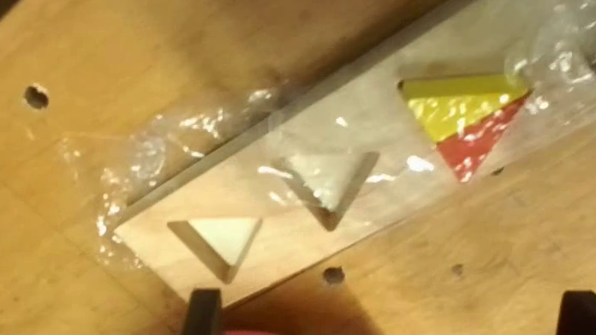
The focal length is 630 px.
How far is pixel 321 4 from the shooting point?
201 mm

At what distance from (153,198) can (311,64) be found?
0.245ft

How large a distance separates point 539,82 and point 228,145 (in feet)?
0.332

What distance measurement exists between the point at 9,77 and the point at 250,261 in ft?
0.354

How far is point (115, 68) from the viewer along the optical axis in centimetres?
21.7

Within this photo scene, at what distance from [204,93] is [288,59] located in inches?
1.25

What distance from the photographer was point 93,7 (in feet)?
0.677

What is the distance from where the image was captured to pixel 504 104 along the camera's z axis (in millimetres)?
182

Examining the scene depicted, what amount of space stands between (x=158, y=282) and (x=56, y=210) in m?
0.052

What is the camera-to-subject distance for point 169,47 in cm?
21.1

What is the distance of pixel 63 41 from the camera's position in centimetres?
21.3

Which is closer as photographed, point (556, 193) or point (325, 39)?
point (325, 39)

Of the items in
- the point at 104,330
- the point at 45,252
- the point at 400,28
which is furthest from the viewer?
the point at 104,330

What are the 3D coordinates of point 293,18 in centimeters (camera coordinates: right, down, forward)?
(-0.2, -4.7, 20.3)

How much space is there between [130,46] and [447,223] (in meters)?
0.130

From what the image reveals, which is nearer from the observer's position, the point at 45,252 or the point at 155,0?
the point at 155,0

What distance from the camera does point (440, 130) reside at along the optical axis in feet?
0.612

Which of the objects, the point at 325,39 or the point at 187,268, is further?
the point at 187,268

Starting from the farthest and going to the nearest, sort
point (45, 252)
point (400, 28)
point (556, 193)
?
point (45, 252), point (556, 193), point (400, 28)

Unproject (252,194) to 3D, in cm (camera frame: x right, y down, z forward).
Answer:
(-1.6, 0.9, 21.8)

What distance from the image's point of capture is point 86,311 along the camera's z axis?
277 mm

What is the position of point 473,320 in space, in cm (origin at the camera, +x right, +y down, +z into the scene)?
(7.3, 6.4, 26.1)

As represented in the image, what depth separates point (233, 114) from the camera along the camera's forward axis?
0.721 ft
